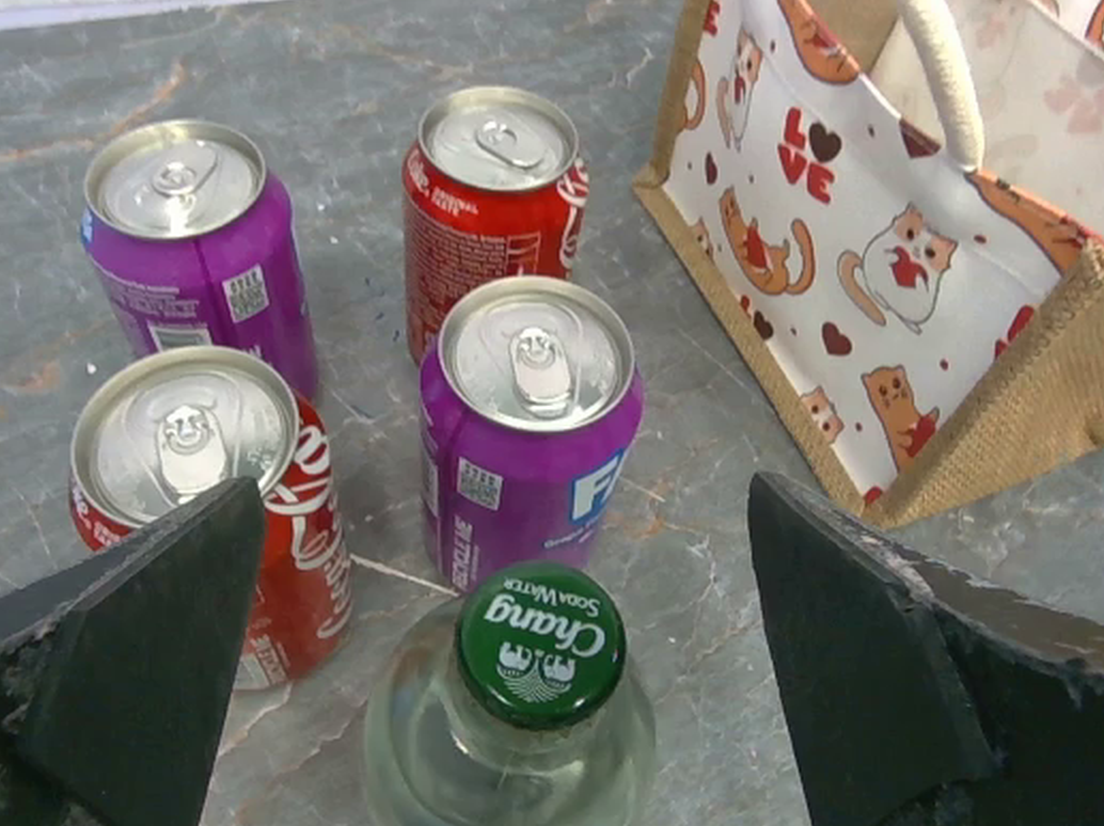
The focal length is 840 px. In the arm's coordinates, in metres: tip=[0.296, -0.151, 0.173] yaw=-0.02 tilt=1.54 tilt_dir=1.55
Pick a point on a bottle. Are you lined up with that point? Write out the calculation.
Bottle: at (511, 724)
Going straight down, the gripper lands at: (470, 740)
Gap right in the picture: about 0.001 m
Gap up in the picture: about -0.040 m
Picture right, in the arm's axes = (cos(yaw), sin(yaw)) = (cos(-0.02), sin(-0.02)) = (1.000, -0.020)
Picture up, in the arm's axes = (-sin(yaw), cos(yaw)) = (0.020, 1.000)
Move = gap right * picture right + gap up * picture up = 0.001 * (1.000, -0.020) + (-0.040) * (0.020, 1.000) = (0.000, -0.040) m
New position = tip + move = (0.296, -0.151) + (0.000, -0.040) = (0.296, -0.191) m
Length of the move = sqrt(0.000^2 + (-0.040)^2) = 0.040 m
Lined up (within 0.02 m)? 0.040 >= 0.02, so no
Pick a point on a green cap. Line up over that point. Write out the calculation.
Green cap: at (539, 628)
Going straight down, the gripper lands at: (470, 740)
Gap right in the picture: about 0.005 m
Gap up in the picture: about -0.028 m (as if seen from straight overhead; perspective puts the point's pixel above the landing spot)
Picture right, in the arm's axes = (cos(yaw), sin(yaw)) = (cos(-0.02), sin(-0.02)) = (1.000, -0.020)
Picture up, in the arm's axes = (-sin(yaw), cos(yaw)) = (0.020, 1.000)
Move = gap right * picture right + gap up * picture up = 0.005 * (1.000, -0.020) + (-0.028) * (0.020, 1.000) = (0.004, -0.028) m
New position = tip + move = (0.296, -0.151) + (0.004, -0.028) = (0.300, -0.179) m
Length of the move = sqrt(0.004^2 + (-0.028)^2) = 0.028 m
Lined up to begin with (within 0.02 m)? 0.028 >= 0.02, so no
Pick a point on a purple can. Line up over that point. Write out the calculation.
Purple can: at (188, 229)
Going straight down, the gripper lands at: (470, 740)
Gap right in the picture: about -0.090 m
Gap up in the picture: about 0.111 m
Picture right, in the arm's axes = (cos(yaw), sin(yaw)) = (cos(-0.02), sin(-0.02)) = (1.000, -0.020)
Picture up, in the arm's axes = (-sin(yaw), cos(yaw)) = (0.020, 1.000)
Move = gap right * picture right + gap up * picture up = -0.090 * (1.000, -0.020) + 0.111 * (0.020, 1.000) = (-0.088, 0.113) m
New position = tip + move = (0.296, -0.151) + (-0.088, 0.113) = (0.208, -0.038) m
Length of the move = sqrt((-0.088)^2 + 0.113^2) = 0.143 m
Lined up to begin with (within 0.02 m)? 0.143 >= 0.02, so no
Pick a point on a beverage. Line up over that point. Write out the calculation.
Beverage: at (496, 184)
Going straight down, the gripper lands at: (470, 740)
Gap right in the picture: about 0.000 m
Gap up in the picture: about 0.140 m
Picture right, in the arm's axes = (cos(yaw), sin(yaw)) = (cos(-0.02), sin(-0.02)) = (1.000, -0.020)
Picture up, in the arm's axes = (-sin(yaw), cos(yaw)) = (0.020, 1.000)
Move = gap right * picture right + gap up * picture up = 0.000 * (1.000, -0.020) + 0.140 * (0.020, 1.000) = (0.003, 0.140) m
New position = tip + move = (0.296, -0.151) + (0.003, 0.140) = (0.299, -0.011) m
Length of the move = sqrt(0.003^2 + 0.140^2) = 0.140 m
Lined up to begin with (within 0.02 m)? 0.140 >= 0.02, so no
